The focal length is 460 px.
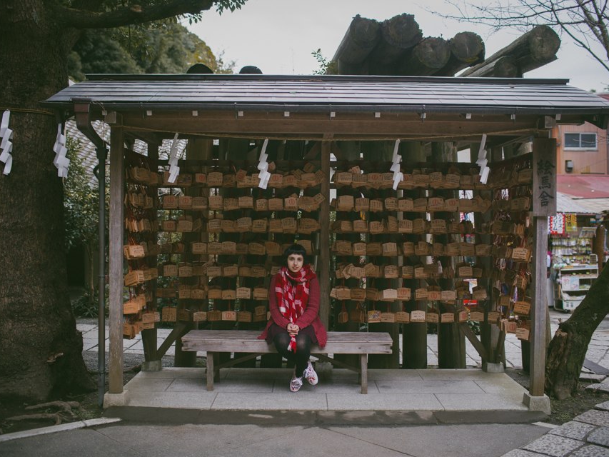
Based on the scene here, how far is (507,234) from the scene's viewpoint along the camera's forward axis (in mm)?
4970

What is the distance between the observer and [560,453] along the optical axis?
138 inches

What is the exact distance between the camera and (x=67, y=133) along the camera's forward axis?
11.0 metres

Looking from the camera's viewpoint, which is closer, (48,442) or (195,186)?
(48,442)

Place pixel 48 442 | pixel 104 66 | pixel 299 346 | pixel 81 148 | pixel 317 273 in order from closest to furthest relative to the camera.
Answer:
1. pixel 48 442
2. pixel 299 346
3. pixel 317 273
4. pixel 81 148
5. pixel 104 66

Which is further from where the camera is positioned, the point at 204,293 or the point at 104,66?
the point at 104,66

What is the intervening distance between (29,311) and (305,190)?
308 cm

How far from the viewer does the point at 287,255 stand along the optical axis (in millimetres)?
4831

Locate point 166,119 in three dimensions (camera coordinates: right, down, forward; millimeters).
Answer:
(-1340, -1059, 4448)

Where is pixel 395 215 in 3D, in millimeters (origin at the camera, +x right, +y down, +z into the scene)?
(1236, -179, 6187)

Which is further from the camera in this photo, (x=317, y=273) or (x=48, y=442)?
(x=317, y=273)

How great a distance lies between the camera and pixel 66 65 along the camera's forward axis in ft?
16.5

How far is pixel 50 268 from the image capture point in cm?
461

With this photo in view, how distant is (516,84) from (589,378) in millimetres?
3651

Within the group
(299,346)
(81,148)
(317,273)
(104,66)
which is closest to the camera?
(299,346)

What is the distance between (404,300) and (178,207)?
2.92 m

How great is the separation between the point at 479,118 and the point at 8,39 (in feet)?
15.4

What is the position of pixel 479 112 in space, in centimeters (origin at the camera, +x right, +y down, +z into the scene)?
(157, -104, 407)

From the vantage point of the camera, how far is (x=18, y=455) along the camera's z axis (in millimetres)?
3439

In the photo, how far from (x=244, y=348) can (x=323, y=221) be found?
1.61 metres

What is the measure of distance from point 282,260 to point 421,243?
1.64m

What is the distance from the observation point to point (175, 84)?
15.7 ft

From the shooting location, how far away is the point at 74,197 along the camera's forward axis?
9.57 meters
